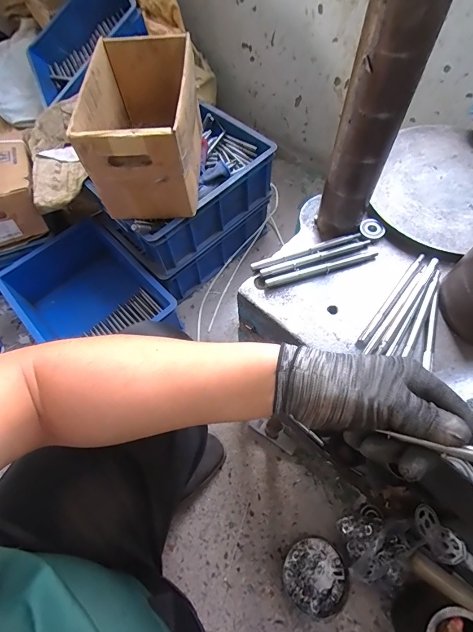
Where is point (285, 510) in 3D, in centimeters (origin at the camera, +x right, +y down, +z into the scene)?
(10.4, 41.5, 73.3)

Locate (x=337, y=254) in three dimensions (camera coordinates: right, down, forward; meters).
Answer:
(0.142, -0.087, 0.483)

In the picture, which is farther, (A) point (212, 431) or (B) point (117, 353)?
(A) point (212, 431)

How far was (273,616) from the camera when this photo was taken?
65.4cm

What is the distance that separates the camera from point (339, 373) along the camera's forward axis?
268 millimetres

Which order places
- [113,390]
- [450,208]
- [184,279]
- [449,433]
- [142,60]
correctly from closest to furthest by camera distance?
[449,433] → [113,390] → [450,208] → [142,60] → [184,279]

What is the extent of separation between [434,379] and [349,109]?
0.28m

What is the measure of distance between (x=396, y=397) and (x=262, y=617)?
25.83 inches

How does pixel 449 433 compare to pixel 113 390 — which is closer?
pixel 449 433

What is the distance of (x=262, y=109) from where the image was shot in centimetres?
121.6

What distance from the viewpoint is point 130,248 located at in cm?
92.9

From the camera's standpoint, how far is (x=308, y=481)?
2.473 feet

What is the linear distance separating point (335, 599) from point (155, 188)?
862 millimetres

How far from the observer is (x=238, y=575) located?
68.7 cm

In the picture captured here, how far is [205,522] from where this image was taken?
0.73m

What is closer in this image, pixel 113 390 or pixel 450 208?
pixel 113 390

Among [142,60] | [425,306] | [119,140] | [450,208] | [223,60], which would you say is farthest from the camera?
[223,60]

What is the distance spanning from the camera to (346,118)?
1.194 feet

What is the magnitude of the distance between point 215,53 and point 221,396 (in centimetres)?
134.2

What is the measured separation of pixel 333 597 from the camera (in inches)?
25.90

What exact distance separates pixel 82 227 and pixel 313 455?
0.82 metres

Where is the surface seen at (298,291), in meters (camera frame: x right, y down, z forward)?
(0.084, -0.033, 0.466)

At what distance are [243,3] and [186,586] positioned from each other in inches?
58.43
